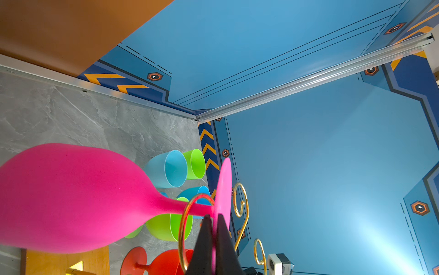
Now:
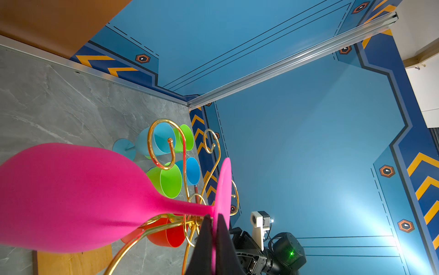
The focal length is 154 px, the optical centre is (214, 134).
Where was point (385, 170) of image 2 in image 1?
[417, 207]
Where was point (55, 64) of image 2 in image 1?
[60, 85]
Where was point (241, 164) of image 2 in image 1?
[251, 185]
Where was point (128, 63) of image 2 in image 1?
[139, 80]
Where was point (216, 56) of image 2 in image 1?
[232, 75]
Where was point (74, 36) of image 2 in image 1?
[83, 55]
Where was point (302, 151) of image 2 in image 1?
[320, 176]
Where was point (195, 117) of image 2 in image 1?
[204, 131]
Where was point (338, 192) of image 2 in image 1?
[362, 226]
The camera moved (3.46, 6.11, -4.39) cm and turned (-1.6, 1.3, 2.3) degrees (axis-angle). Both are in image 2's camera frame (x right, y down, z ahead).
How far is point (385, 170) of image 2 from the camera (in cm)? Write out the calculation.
Match in image 1: (417, 207)
Lens distortion: small, but non-square pixels can throw off triangulation
Depth: about 60.9 cm
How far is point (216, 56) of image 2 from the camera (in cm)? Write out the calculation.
Match in image 1: (232, 75)
Lens distortion: small, but non-square pixels can throw off triangulation
Depth: about 58.7 cm
